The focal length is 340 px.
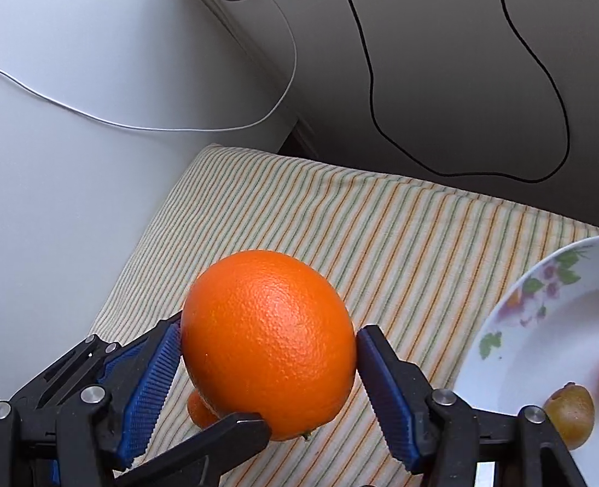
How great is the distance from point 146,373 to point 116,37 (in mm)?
383

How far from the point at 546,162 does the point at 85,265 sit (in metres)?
0.57

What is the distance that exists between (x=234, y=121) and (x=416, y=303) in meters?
0.37

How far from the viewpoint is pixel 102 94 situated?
0.996 feet

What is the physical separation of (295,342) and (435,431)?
0.154ft

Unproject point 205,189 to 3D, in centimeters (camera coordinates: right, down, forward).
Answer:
(-10.2, -5.9, 35.2)

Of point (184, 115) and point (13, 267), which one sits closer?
point (13, 267)

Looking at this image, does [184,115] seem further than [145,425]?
Yes

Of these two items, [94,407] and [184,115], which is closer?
[94,407]

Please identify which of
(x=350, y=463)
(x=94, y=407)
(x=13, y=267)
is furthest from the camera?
(x=13, y=267)

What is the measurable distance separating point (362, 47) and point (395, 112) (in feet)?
0.33

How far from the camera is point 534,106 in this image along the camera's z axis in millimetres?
265

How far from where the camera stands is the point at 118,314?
0.33 metres

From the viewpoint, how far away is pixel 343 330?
0.11m

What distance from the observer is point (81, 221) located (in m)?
0.33

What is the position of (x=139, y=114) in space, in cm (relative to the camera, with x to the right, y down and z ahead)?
(-18.7, -15.5, 34.5)

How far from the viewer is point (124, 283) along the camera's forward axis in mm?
351

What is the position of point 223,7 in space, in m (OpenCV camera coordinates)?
(-0.090, -0.308, 0.351)

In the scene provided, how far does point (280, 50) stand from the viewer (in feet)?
1.28

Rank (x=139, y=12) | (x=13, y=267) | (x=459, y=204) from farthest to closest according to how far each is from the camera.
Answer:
(x=139, y=12), (x=13, y=267), (x=459, y=204)

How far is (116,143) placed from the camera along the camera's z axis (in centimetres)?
33.5

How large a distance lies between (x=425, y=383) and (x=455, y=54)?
1.036 feet

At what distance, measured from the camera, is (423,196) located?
22.1cm
